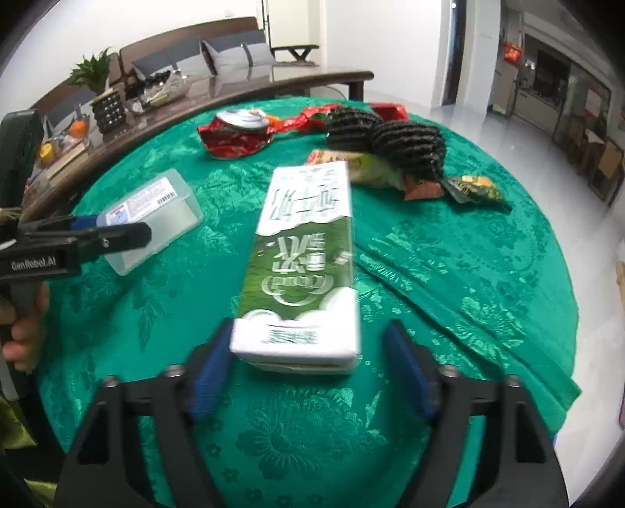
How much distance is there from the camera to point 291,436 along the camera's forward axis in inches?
3.52

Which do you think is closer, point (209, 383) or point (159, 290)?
point (209, 383)

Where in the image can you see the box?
[152, 219]

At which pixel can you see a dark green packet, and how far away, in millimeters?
(477, 190), 187 millimeters

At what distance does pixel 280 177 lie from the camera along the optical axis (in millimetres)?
148

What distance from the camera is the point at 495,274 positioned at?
0.14m

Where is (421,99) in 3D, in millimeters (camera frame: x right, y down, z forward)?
(1136, -1619, 1869)

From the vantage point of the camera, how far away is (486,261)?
0.15 m

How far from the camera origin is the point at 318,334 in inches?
3.25

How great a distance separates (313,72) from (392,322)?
807 mm

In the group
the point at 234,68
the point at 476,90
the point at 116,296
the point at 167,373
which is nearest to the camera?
the point at 167,373

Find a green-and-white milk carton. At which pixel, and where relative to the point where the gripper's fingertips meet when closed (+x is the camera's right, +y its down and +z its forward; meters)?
(301,274), offset (-0.005, -0.030, -0.030)

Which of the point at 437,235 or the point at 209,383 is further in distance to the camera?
the point at 437,235

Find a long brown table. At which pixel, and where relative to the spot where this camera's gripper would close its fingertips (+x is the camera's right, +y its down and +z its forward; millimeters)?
(234,98), offset (-178, -416, 329)

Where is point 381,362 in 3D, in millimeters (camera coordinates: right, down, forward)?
(35, 51, 109)

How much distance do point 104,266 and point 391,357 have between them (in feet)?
0.77

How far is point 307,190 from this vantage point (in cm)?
13.4

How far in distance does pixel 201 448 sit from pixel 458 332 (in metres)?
0.15

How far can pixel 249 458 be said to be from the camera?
81 mm

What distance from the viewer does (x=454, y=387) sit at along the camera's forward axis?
6.0 cm

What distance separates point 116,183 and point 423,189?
0.40 m
